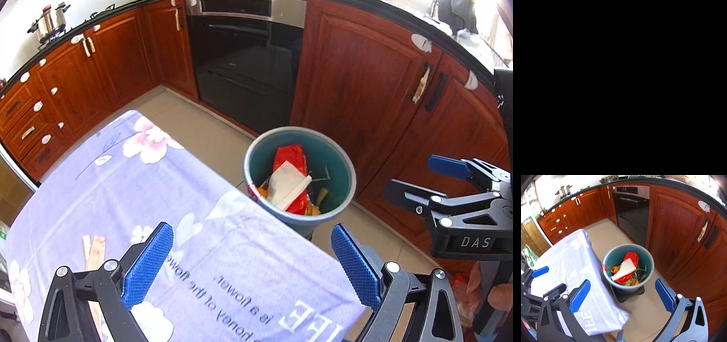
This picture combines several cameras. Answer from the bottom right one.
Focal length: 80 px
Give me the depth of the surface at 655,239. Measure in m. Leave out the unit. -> 0.530
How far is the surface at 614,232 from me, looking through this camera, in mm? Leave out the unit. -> 1210
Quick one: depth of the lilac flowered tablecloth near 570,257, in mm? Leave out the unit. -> 345
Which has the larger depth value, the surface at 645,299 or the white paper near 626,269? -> surface at 645,299
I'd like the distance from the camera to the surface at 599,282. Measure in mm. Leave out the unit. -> 262
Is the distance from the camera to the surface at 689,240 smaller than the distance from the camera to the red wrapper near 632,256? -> Yes.
